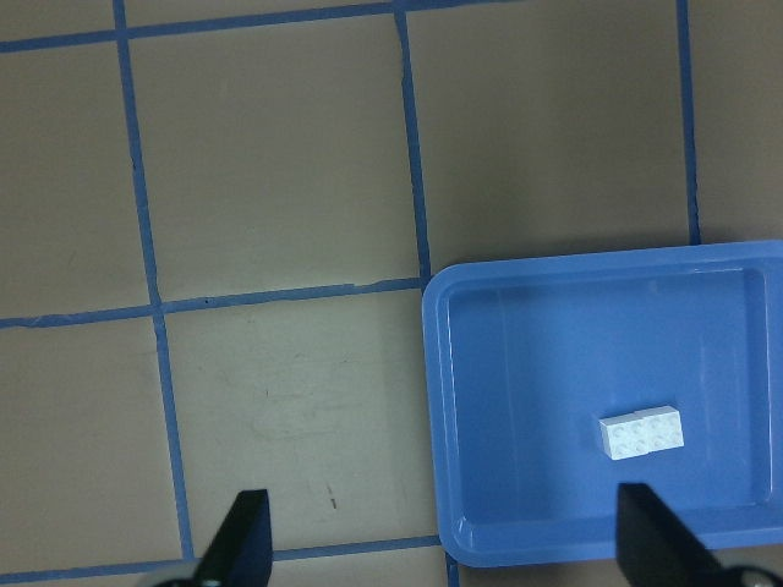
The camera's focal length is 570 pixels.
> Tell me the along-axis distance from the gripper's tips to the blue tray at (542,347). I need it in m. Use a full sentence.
Along the tool axis, the blue tray at (542,347) sits beyond the tool tip by 0.346 metres.
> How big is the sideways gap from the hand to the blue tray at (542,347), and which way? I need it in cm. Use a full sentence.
The horizontal offset in the image from the tool tip to the blue tray at (542,347) is 11.7 centimetres to the right.
